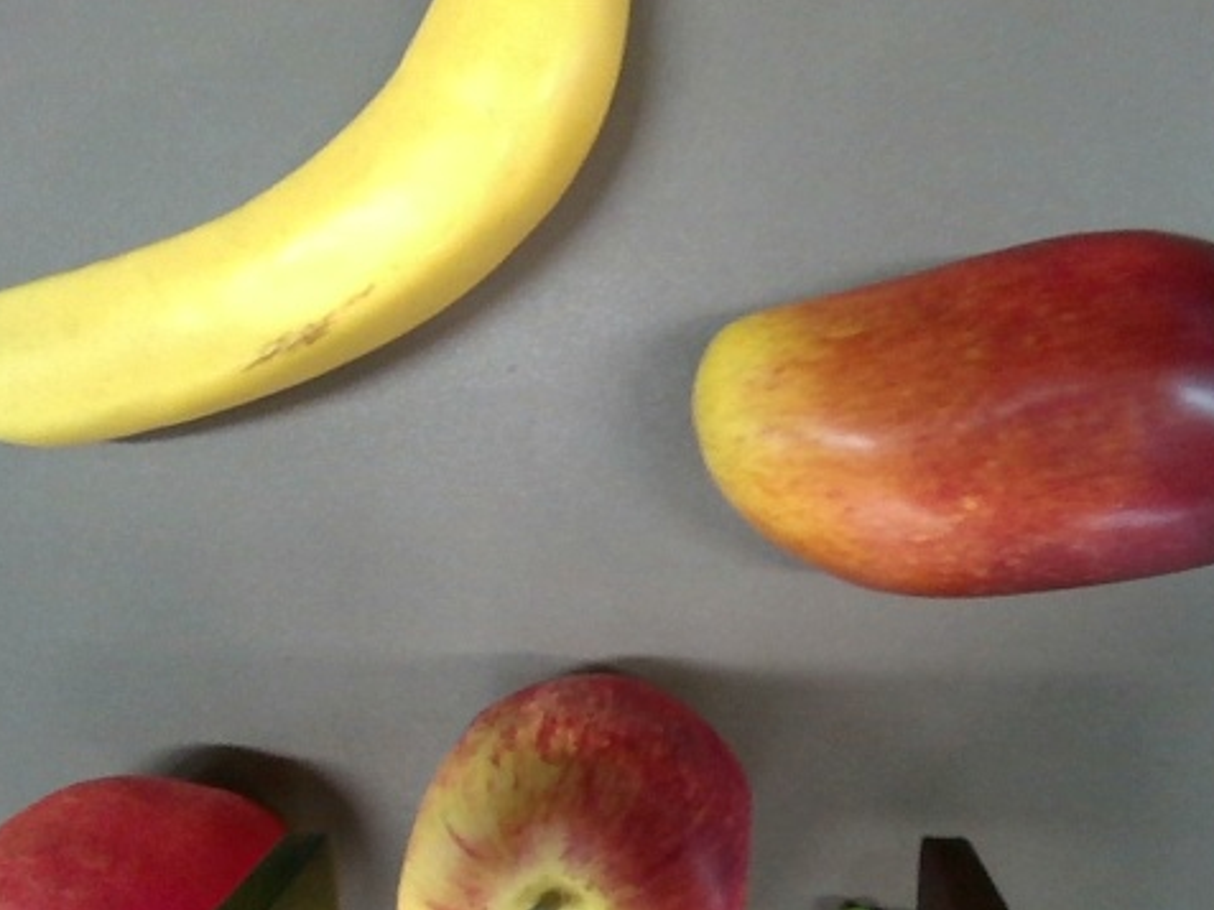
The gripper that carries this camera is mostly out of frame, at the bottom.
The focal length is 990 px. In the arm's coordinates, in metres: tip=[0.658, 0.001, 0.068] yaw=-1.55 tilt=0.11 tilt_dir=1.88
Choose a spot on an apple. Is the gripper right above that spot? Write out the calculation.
Apple: pixel (580, 865)
Going straight down, the gripper lands at: (639, 857)
Error right in the image: about -0.011 m
Error up in the image: about -0.002 m
Image right, in the arm's axes = (cos(yaw), sin(yaw)) = (cos(-1.55), sin(-1.55)) = (0.021, -1.000)
Image up, in the arm's axes = (-sin(yaw), cos(yaw)) = (1.000, 0.021)
Move = error right * image right + error up * image up = -0.011 * (0.021, -1.000) + (-0.002) * (1.000, 0.021) = (-0.002, 0.011) m
Goal = tip + move = (0.658, 0.001) + (-0.002, 0.011) = (0.656, 0.012) m
Distance to move = sqrt((-0.002)^2 + 0.011^2) = 0.011 m
Lined up (within 0.02 m)? 0.011 < 0.02, so yes
